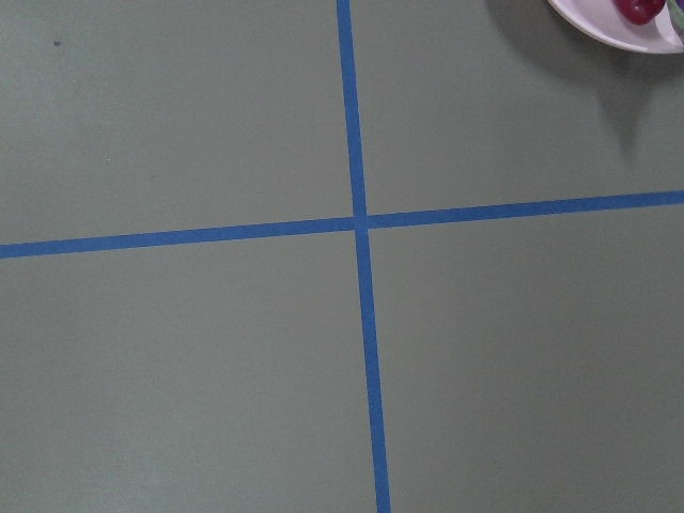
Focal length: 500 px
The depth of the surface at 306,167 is 14.6 in.
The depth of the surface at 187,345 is 14.7 in.
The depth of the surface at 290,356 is 14.7 in.
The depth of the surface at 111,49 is 14.7 in.
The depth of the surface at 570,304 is 14.5 in.
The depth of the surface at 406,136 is 14.6 in.
